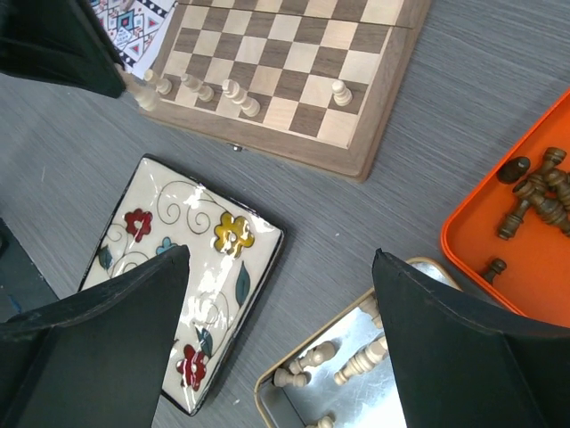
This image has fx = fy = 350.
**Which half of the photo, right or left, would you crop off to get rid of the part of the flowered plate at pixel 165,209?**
left

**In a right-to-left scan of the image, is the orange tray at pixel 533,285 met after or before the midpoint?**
before

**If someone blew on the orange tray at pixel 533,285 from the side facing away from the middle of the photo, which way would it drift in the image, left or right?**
left

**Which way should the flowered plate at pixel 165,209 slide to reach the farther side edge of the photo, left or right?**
right

